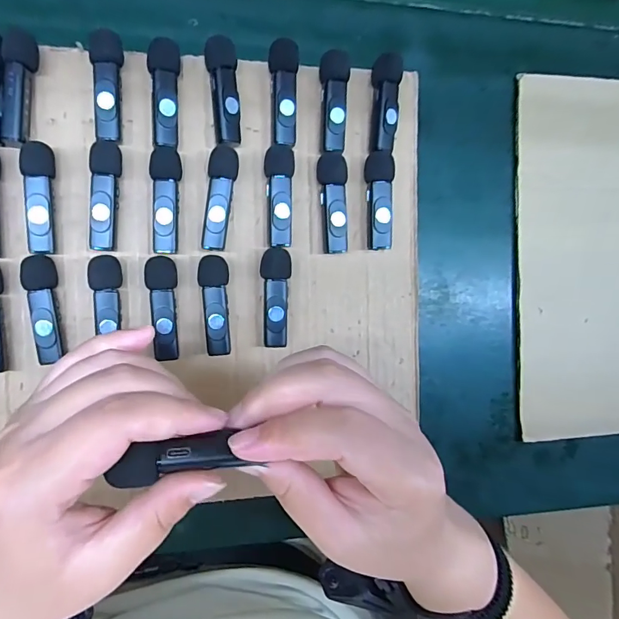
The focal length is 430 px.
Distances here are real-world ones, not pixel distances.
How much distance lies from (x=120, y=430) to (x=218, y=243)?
0.158m

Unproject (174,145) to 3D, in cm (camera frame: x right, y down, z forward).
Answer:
(-8.6, -10.4, 26.5)

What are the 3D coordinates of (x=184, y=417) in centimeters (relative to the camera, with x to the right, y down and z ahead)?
(-4.8, 4.1, 15.9)

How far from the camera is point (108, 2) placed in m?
0.285

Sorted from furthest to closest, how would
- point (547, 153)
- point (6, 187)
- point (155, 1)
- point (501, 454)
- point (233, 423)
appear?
point (547, 153), point (501, 454), point (155, 1), point (6, 187), point (233, 423)

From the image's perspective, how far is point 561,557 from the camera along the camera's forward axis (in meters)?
0.708

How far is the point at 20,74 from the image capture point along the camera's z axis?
231 mm

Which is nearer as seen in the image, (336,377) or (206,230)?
(336,377)

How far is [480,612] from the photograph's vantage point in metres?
0.246

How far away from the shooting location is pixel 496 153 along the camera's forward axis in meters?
0.373

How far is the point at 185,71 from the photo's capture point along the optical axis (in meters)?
0.275

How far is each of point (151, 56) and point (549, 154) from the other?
60.9cm

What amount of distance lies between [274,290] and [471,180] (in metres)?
0.195

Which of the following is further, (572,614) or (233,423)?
(572,614)

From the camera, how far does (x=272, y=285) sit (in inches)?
11.19

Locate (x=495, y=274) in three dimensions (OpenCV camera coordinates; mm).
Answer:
(147, -29, 377)

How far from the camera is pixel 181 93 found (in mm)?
275

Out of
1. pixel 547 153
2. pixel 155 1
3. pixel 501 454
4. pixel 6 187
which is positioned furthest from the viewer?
pixel 547 153

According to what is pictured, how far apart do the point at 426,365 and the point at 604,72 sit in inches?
11.63

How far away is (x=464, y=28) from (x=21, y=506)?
430 millimetres

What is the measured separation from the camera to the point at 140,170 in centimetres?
26.9

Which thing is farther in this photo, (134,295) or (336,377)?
(134,295)
